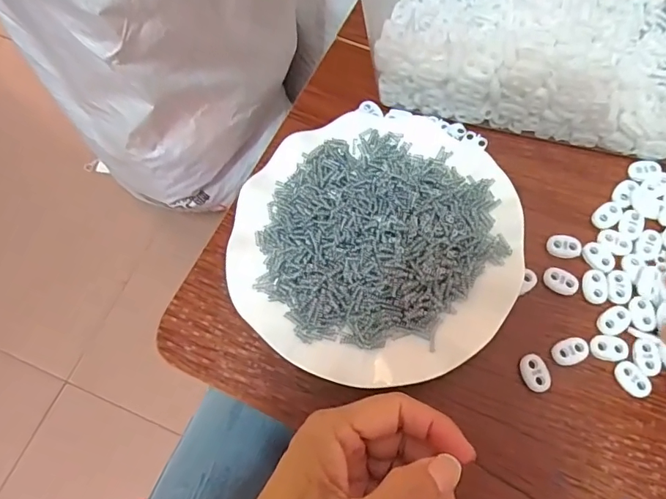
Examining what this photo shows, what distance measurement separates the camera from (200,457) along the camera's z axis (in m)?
0.421

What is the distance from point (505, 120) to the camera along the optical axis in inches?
13.28

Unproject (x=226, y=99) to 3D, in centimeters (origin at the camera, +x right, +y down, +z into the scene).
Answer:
(-15.2, -21.5, 69.0)

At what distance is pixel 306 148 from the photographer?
1.106ft

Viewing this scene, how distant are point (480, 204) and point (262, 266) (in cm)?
15.0

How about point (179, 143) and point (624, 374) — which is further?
point (179, 143)

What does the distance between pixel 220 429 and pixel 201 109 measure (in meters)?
0.434

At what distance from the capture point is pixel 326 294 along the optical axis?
0.299 metres

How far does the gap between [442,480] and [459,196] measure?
17.7 cm

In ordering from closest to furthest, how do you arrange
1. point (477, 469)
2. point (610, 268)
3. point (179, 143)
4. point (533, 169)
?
point (477, 469) → point (610, 268) → point (533, 169) → point (179, 143)

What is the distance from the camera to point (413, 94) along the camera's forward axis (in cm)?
34.6

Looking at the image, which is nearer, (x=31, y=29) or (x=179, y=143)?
(x=31, y=29)

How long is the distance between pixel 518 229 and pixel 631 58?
165mm

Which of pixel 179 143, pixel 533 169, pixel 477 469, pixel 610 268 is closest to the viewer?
pixel 477 469

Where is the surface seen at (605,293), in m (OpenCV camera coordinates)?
(0.177, 0.029, 0.294)

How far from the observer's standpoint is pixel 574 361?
28.2 cm

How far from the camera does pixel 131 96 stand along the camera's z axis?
0.569 m

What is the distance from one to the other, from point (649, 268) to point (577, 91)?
124 millimetres

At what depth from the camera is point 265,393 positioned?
0.992 feet

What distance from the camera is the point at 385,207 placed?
0.315m

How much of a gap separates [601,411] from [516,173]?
0.169 meters

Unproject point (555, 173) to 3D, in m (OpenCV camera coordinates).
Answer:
(0.166, -0.056, 0.339)

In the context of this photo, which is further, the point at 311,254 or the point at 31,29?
the point at 31,29
